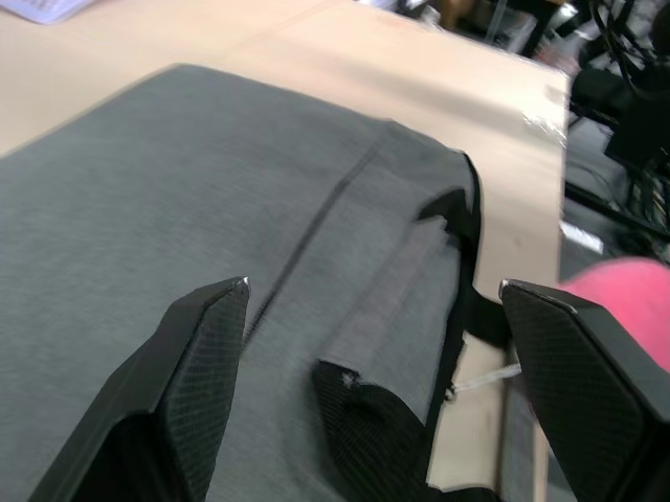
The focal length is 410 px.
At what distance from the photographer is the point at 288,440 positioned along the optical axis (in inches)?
6.50

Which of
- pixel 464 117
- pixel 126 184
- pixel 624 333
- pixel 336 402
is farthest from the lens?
pixel 464 117

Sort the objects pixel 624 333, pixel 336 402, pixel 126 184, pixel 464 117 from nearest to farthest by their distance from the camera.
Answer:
pixel 624 333, pixel 336 402, pixel 126 184, pixel 464 117

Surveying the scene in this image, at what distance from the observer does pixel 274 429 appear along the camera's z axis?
0.167m

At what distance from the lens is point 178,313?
7.6 centimetres

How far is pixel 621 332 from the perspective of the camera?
0.069 m

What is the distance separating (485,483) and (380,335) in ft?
0.256

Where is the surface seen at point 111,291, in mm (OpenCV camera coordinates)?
(-101, 20, 189)

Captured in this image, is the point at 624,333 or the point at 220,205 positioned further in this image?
the point at 220,205

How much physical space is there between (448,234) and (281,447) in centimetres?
15.4

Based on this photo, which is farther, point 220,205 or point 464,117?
point 464,117

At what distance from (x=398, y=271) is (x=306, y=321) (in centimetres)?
6.0

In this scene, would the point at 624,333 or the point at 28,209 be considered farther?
the point at 28,209

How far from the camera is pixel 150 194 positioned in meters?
0.233

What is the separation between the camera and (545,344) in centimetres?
8.1

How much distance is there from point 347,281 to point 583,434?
153 millimetres

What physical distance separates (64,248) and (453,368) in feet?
0.665

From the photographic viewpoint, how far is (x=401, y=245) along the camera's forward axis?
240mm

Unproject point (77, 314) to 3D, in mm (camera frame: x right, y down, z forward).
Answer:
(-111, 29, 179)

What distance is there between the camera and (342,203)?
25.4 cm

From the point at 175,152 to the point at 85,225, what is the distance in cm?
7.5

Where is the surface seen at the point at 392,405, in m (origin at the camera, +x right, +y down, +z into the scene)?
(0.024, 0.064, 0.168)

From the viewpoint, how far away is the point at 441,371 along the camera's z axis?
204 millimetres
